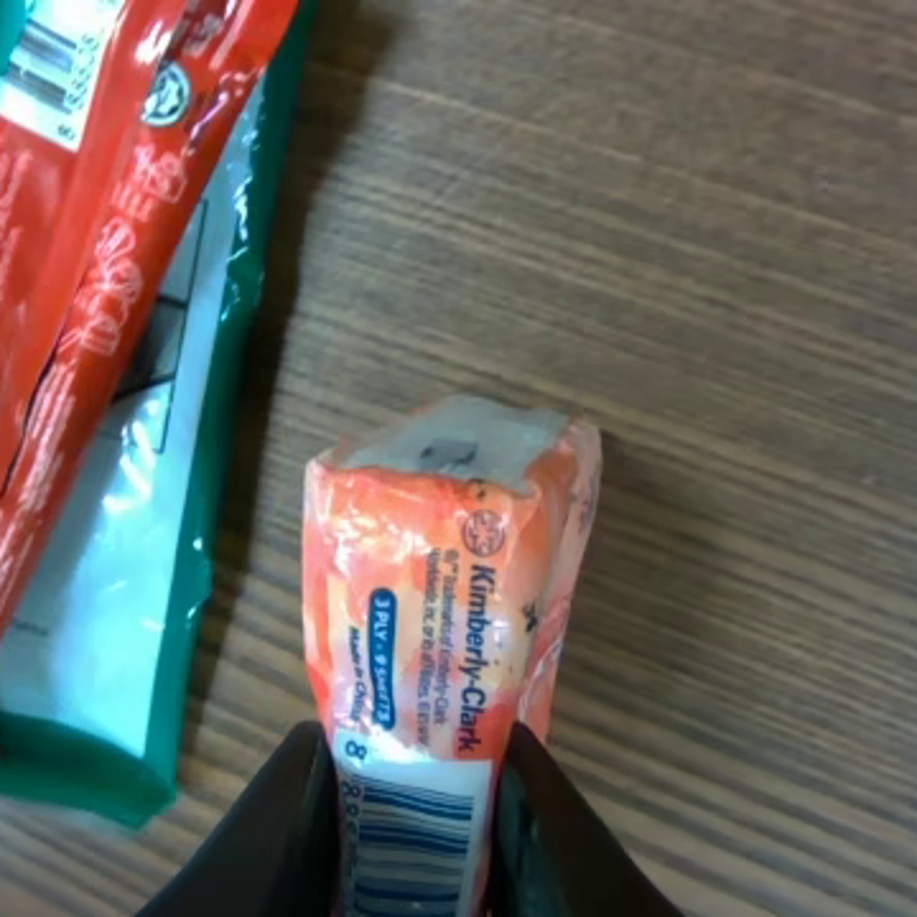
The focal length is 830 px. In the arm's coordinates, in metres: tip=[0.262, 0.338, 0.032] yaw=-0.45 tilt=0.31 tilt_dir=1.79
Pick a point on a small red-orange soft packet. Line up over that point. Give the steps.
Small red-orange soft packet: at (452, 505)
Going straight down, the gripper lands at: (410, 759)
Gap right in the picture ~ 0.006 m
Gap up in the picture ~ 0.034 m
Picture right, in the arm's axes = (cos(yaw), sin(yaw)) = (cos(-0.45), sin(-0.45)) = (0.900, -0.435)
Picture up, in the arm's axes = (-sin(yaw), cos(yaw)) = (0.435, 0.900)
Move = gap right * picture right + gap up * picture up = 0.006 * (0.900, -0.435) + 0.034 * (0.435, 0.900) = (0.020, 0.028) m
Target = tip + move = (0.262, 0.338) + (0.020, 0.028) = (0.282, 0.366) m
Distance to move = sqrt(0.020**2 + 0.028**2) = 0.034 m
Lined up to begin with (within 0.02 m)? 0.034 >= 0.02, so no
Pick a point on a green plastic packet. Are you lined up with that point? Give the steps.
Green plastic packet: at (82, 689)
Going straight down, the gripper lands at: (410, 759)
Gap right in the picture ~ -0.066 m
Gap up in the picture ~ -0.015 m (as if seen from straight overhead; perspective puts the point's pixel above the landing spot)
Picture right, in the arm's axes = (cos(yaw), sin(yaw)) = (cos(-0.45), sin(-0.45)) = (0.900, -0.435)
Picture up, in the arm's axes = (-sin(yaw), cos(yaw)) = (0.435, 0.900)
Move = gap right * picture right + gap up * picture up = -0.066 * (0.900, -0.435) + (-0.015) * (0.435, 0.900) = (-0.066, 0.015) m
Target = tip + move = (0.262, 0.338) + (-0.066, 0.015) = (0.196, 0.353) m
Distance to move = sqrt((-0.066)**2 + 0.015**2) = 0.068 m
Lined up (within 0.02 m)? 0.068 >= 0.02, so no
